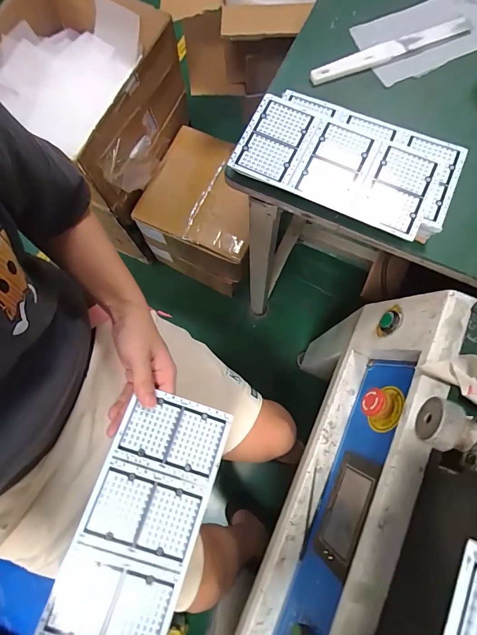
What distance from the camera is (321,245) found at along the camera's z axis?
3.846 ft

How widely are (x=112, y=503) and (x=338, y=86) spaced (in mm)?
619

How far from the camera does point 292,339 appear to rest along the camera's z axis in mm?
1116

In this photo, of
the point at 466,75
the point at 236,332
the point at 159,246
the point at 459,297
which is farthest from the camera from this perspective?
the point at 236,332

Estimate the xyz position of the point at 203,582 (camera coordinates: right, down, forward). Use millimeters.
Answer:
(-54, 416, 542)

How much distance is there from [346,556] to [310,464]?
0.383 feet

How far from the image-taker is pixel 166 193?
92.2 centimetres

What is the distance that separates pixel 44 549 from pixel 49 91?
3.507ft

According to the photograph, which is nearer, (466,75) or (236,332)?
(466,75)

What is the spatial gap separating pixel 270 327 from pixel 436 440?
913 mm

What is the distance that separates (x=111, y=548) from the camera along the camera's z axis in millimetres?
345

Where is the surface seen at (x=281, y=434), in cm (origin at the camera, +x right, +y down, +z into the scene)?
(7.1, 19.2, 56.7)

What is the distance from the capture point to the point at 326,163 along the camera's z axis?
0.437 meters

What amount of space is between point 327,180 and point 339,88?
184 millimetres

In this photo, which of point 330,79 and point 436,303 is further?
point 330,79

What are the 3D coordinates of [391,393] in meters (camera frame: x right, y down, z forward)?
(0.211, 0.105, 0.478)

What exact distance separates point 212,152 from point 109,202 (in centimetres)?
31.0

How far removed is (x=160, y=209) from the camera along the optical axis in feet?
2.976

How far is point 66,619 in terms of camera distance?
322 mm

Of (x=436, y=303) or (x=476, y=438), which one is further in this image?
(x=436, y=303)

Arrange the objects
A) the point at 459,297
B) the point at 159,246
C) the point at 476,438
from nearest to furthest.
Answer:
the point at 476,438 < the point at 459,297 < the point at 159,246

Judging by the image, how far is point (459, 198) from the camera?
465mm

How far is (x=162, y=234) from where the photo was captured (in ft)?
3.008
